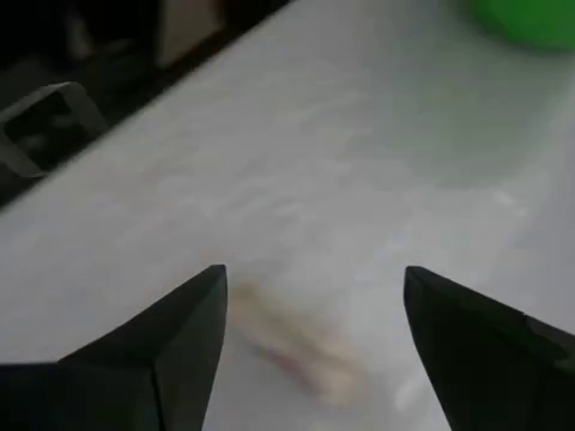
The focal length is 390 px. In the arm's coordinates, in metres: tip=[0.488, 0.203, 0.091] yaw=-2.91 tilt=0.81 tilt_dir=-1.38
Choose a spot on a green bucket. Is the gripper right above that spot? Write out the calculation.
Green bucket: pixel (561, 24)
Where the gripper would land: (295, 333)
Gap right in the picture ~ 0.151 m
Gap up in the picture ~ 0.166 m
Picture right, in the arm's axes = (cos(yaw), sin(yaw)) = (cos(-2.91), sin(-2.91)) = (-0.973, -0.230)
Picture up, in the arm's axes = (-sin(yaw), cos(yaw)) = (0.230, -0.973)
Move = gap right * picture right + gap up * picture up = 0.151 * (-0.973, -0.230) + 0.166 * (0.230, -0.973) = (-0.109, -0.196) m
Goal = tip + move = (0.488, 0.203) + (-0.109, -0.196) = (0.379, 0.007) m
Length of the move = sqrt((-0.109)**2 + (-0.196)**2) = 0.224 m
Lined up (within 0.02 m)? 0.224 >= 0.02, so no
